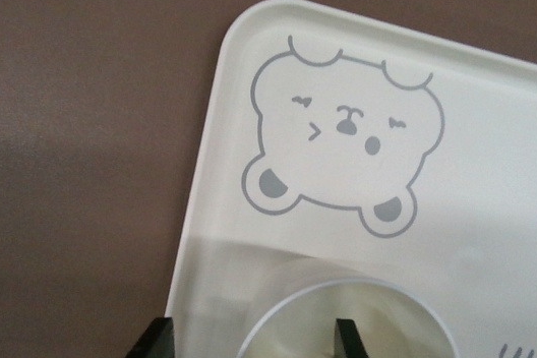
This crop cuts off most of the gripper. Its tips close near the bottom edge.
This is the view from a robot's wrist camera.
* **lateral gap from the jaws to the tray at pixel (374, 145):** Right by 6.1 cm.
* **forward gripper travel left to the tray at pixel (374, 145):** 5.0 cm.
